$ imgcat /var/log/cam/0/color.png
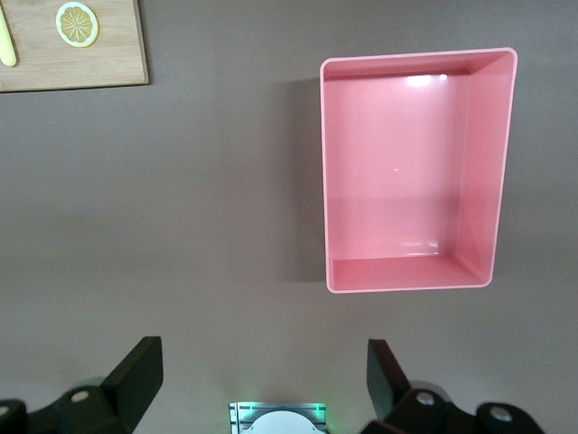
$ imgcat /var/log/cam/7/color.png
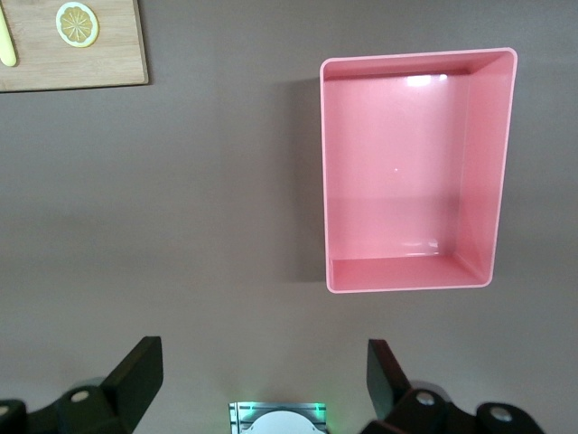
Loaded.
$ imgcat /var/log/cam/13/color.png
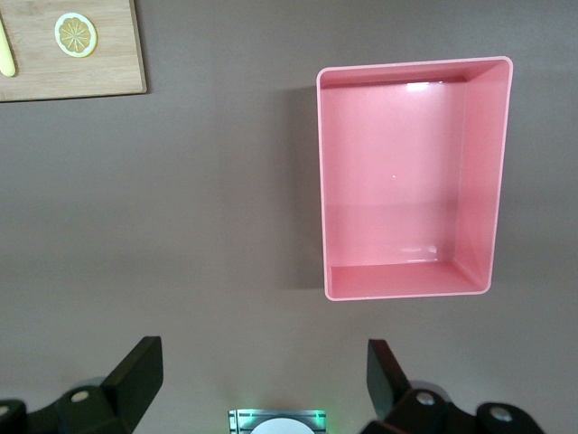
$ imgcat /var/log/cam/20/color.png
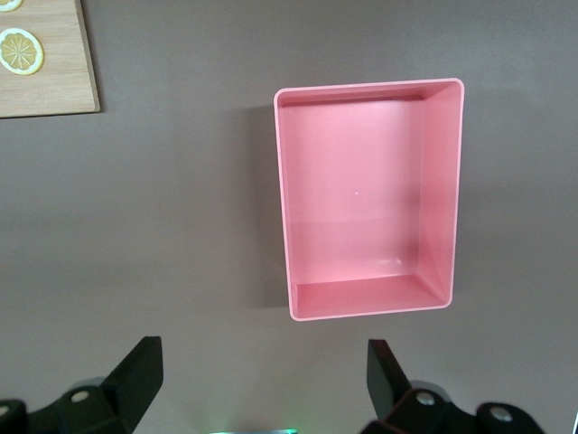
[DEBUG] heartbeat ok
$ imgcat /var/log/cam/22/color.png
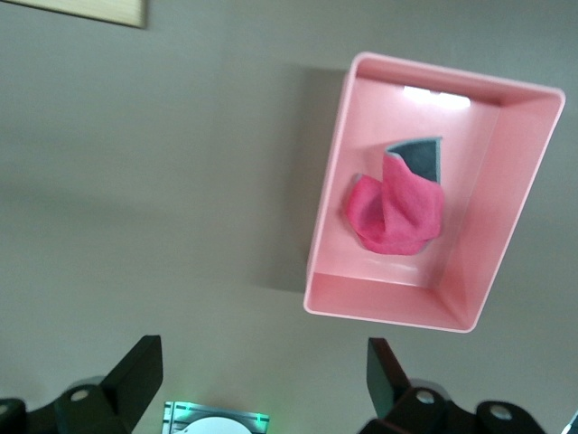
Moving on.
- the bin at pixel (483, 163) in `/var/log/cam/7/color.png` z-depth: 50.0cm
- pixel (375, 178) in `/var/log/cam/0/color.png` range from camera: 56.8cm
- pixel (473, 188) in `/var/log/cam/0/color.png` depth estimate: 53.3cm
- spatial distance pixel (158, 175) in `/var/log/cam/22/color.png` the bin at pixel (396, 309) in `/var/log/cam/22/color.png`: 39.3cm
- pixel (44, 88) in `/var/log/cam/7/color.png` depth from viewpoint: 53.1cm
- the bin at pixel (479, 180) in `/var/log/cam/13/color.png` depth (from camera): 50.7cm
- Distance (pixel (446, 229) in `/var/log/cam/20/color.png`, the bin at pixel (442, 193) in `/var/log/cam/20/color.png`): 5.3cm
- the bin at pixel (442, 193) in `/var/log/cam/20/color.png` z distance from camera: 50.7cm
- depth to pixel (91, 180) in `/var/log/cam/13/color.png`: 57.8cm
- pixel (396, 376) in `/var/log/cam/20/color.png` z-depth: 11.7cm
